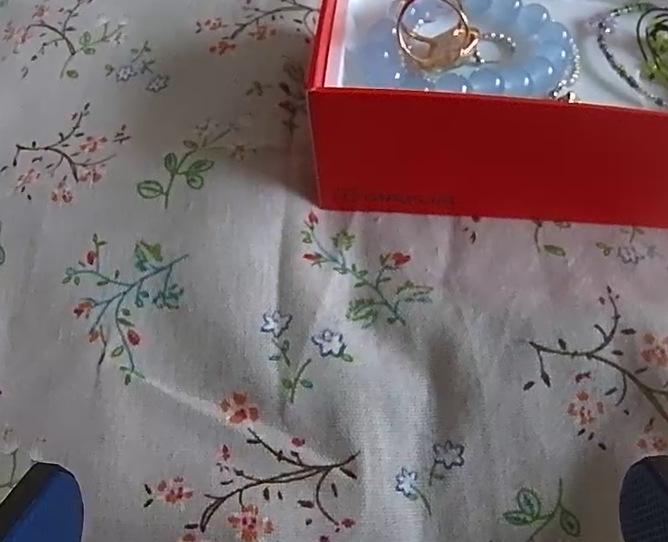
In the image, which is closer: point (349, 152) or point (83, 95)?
point (349, 152)

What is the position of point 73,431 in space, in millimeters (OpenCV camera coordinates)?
(-81, 50, 181)

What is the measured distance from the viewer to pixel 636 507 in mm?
100

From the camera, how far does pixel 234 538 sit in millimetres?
163

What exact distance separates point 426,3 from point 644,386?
147 mm

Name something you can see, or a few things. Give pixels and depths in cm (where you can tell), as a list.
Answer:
- pale blue bead bracelet [493,47]
- gold ring [433,29]
- red open box [563,168]: 18.9 cm

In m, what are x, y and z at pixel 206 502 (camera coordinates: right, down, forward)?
(-0.036, 0.065, 0.169)

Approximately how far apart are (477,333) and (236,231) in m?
0.09

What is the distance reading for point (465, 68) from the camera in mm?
200

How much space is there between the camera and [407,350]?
189mm

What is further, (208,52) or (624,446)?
(208,52)

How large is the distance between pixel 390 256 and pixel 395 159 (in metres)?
0.03

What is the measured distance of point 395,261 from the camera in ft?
0.68

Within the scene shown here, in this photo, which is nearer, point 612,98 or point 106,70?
point 612,98

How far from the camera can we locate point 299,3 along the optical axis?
27.0 cm

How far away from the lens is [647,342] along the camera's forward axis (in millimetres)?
181

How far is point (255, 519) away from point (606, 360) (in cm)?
11.4

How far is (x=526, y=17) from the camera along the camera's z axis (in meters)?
0.21
